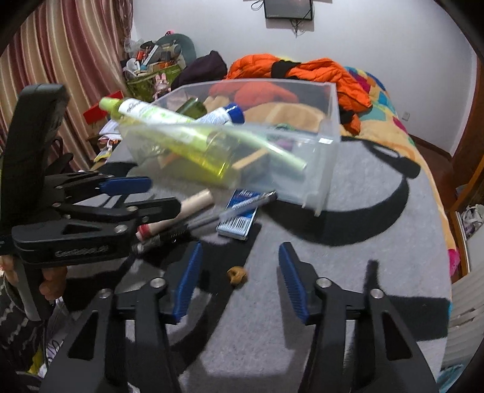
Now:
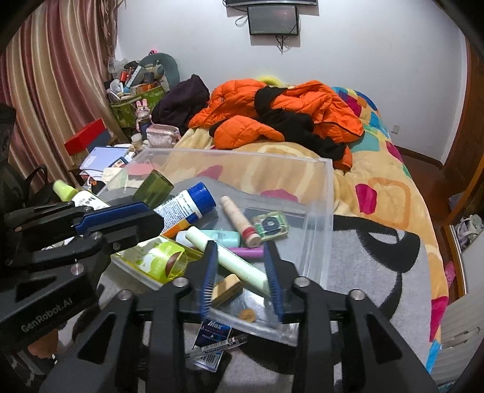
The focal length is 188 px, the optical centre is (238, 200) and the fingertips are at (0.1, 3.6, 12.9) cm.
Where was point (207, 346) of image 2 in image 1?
[239, 203]
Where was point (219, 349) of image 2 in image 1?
[250, 203]
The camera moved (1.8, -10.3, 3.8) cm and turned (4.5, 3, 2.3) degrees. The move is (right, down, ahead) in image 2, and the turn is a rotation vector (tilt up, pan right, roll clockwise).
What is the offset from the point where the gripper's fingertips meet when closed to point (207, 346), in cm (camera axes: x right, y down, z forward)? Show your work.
In image 1: (239, 203)
Lens distortion: too large to triangulate
Estimated depth: about 11.9 cm
Right of the camera: about -2.5 cm
Down from the camera: about 12.1 cm
Offset = (right, down, depth) - fingertips = (-2.5, 12.1, 11.9) - (0.1, 3.6, 12.9) = (-2.6, 8.5, -1.0) cm
Between the fingers? no
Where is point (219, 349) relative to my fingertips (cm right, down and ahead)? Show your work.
In image 1: (250, 203)
Lens distortion: too large to triangulate
Estimated depth: about 11.7 cm
Right of the camera: about -1.5 cm
Down from the camera: about 12.1 cm
Offset = (right, down, depth) - fingertips = (-1.5, 12.1, 11.7) - (0.1, 3.6, 12.9) = (-1.6, 8.5, -1.2) cm
Between the fingers? no
